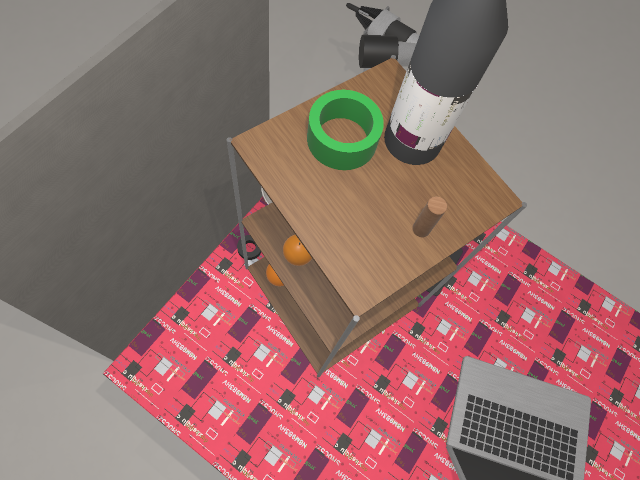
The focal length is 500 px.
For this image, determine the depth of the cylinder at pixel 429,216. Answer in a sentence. Relative to the camera, the cylinder at pixel 429,216 sits at a depth of 0.637 m.
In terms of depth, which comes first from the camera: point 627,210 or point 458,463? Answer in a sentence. Between point 627,210 and point 458,463, the one more in the foreground is point 458,463.
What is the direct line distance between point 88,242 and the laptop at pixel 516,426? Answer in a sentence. The straight-line distance between point 88,242 and the laptop at pixel 516,426 is 1.117 m.
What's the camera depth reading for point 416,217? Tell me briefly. The photo places point 416,217 at a depth of 0.706 m.
